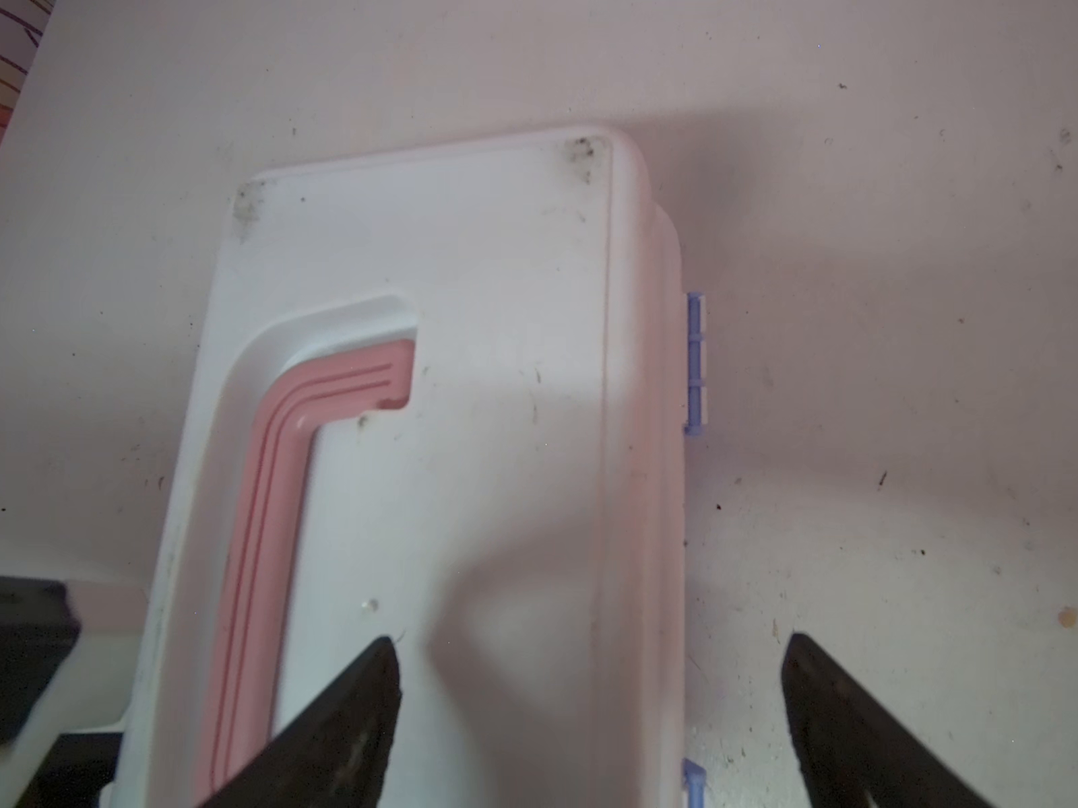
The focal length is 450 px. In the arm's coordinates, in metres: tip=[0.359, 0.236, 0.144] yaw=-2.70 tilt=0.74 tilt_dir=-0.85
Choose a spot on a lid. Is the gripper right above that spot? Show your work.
Lid: at (486, 280)
Going straight down, the gripper lands at: (580, 657)
Gap right in the image ~ -0.023 m
Gap up in the image ~ 0.084 m
Image right, in the arm's axes = (cos(yaw), sin(yaw)) = (cos(-2.70), sin(-2.70)) = (-0.904, -0.427)
Image up, in the arm's axes = (-sin(yaw), cos(yaw)) = (0.427, -0.904)
Move = gap right * image right + gap up * image up = -0.023 * (-0.904, -0.427) + 0.084 * (0.427, -0.904) = (0.057, -0.066) m
Goal = tip + move = (0.359, 0.236) + (0.057, -0.066) = (0.416, 0.170) m
Length of the move = sqrt(0.057**2 + (-0.066)**2) = 0.087 m
Lined up (within 0.02 m)? 0.087 >= 0.02, so no
